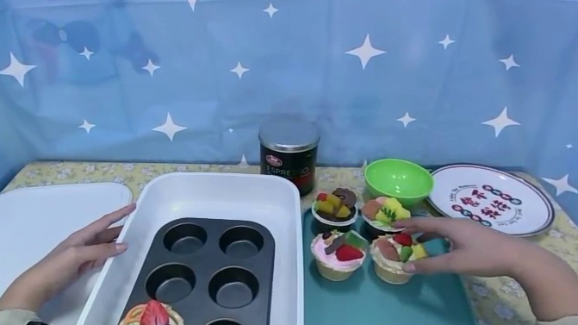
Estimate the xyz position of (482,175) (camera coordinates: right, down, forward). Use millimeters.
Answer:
(357, 25, 794)

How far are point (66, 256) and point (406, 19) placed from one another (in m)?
0.619

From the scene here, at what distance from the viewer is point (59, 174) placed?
0.765 meters

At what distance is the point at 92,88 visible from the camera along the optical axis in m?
0.715

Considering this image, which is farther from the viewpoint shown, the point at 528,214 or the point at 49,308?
the point at 528,214

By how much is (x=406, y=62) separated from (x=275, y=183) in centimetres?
31.6

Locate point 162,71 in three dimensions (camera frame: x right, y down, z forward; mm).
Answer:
(-227, -182, 708)

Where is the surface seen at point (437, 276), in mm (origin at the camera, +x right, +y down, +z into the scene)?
(202, 173, 584)

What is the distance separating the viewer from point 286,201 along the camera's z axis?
0.632m

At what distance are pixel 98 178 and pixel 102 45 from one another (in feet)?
0.911

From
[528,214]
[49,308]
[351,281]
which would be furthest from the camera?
[528,214]

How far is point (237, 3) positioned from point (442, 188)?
0.503 m

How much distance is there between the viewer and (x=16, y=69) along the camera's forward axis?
2.125 feet

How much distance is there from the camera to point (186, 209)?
638mm

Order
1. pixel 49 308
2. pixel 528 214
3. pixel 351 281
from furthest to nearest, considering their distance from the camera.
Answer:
1. pixel 528 214
2. pixel 351 281
3. pixel 49 308

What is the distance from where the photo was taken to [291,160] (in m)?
0.687

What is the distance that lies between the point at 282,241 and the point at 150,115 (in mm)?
367

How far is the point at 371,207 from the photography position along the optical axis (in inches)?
24.85

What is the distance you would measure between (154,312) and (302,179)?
345 millimetres

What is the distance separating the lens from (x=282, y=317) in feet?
1.752

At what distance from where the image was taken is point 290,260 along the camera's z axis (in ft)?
1.957

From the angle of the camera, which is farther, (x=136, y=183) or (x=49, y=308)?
(x=136, y=183)

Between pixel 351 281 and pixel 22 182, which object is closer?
pixel 351 281
